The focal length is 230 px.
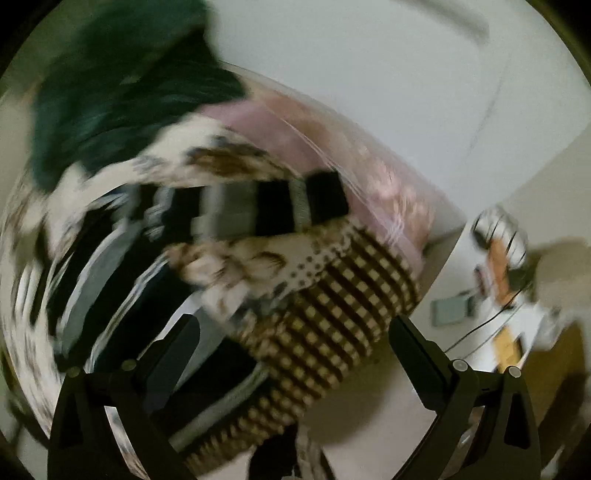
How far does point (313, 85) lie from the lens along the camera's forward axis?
1.396 feet

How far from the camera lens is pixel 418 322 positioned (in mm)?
309

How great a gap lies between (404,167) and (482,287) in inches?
11.22

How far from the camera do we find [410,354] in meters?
0.087

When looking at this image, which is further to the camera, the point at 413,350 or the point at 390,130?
the point at 390,130

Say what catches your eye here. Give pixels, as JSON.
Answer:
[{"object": "white wall", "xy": [388, 74]}, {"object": "side cabinet", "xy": [457, 277]}, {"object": "checked bed skirt", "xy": [332, 318]}]

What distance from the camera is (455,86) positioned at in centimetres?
21.7

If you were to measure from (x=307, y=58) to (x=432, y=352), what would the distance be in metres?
0.553

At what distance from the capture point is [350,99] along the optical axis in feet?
1.297

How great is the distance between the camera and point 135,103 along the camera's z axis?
13.29 inches

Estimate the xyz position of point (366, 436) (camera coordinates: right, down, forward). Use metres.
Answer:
(0.124, 0.313, 0.271)

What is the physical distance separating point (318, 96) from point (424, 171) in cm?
28.8

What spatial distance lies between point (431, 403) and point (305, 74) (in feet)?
1.924

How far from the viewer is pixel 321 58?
35.4 cm

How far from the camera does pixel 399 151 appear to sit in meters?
0.406

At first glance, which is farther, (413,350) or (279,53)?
(279,53)

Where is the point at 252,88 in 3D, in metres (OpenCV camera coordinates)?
(-0.087, -0.350, 0.398)
